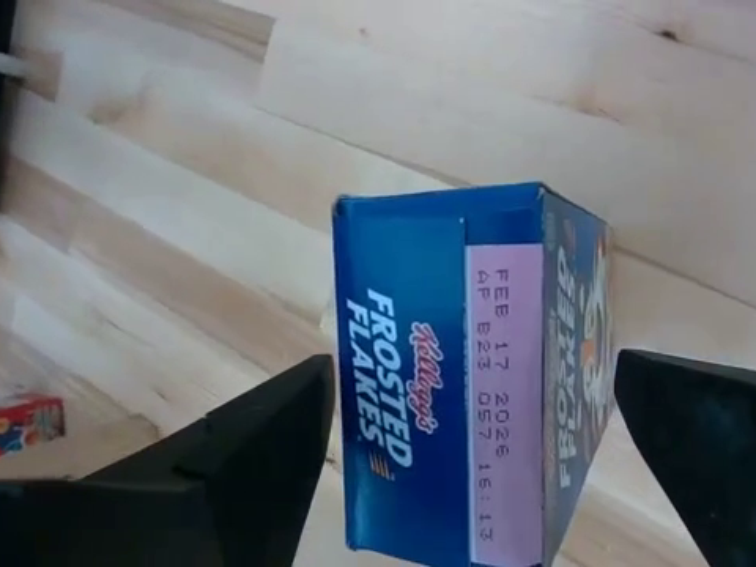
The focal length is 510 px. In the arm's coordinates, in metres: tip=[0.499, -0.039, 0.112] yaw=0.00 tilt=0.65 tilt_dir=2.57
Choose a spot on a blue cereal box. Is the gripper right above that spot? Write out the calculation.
Blue cereal box: at (474, 274)
Going straight down, the gripper lands at: (472, 376)
Offset right in the image ≈ 0.011 m
Offset up in the image ≈ 0.022 m
Image right, in the arm's axes = (cos(yaw), sin(yaw)) = (cos(0.00), sin(0.00)) = (1.000, 0.000)
Image up, in the arm's axes = (-sin(yaw), cos(yaw)) = (0.000, 1.000)
Move = offset right * image right + offset up * image up = 0.011 * (1.000, 0.000) + 0.022 * (0.000, 1.000) = (0.011, 0.022) m
Goal = tip + move = (0.499, -0.039) + (0.011, 0.022) = (0.510, -0.017) m
Length of the move = sqrt(0.011^2 + 0.022^2) = 0.025 m
Lined up (within 0.02 m)? 0.025 >= 0.02, so no
